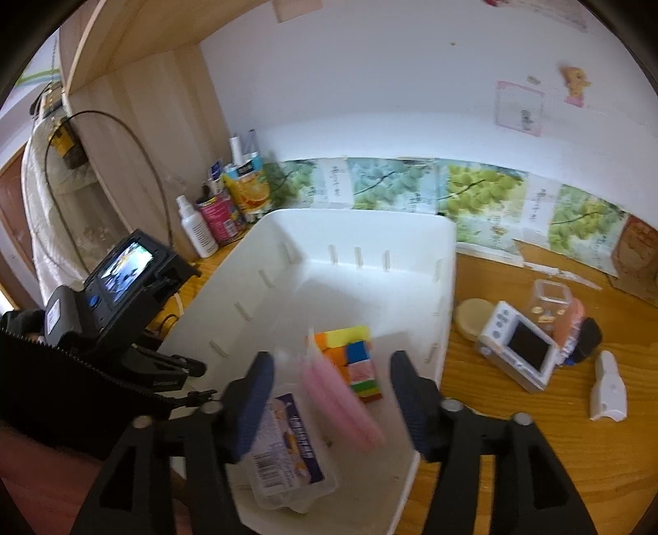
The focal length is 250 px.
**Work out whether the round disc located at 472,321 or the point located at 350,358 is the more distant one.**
round disc

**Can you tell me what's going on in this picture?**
Two dark gripper fingers reach over a white plastic bin holding a few small items, including a pink object and a clear plastic box, on a desk cluttered with bottles and small gadgets.

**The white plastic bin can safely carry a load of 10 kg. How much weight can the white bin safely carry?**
The white bin can safely carry 10 kg.

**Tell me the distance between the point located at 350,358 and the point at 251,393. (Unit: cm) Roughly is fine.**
12

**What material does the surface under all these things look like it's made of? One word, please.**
Wood

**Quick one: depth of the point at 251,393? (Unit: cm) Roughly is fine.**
8

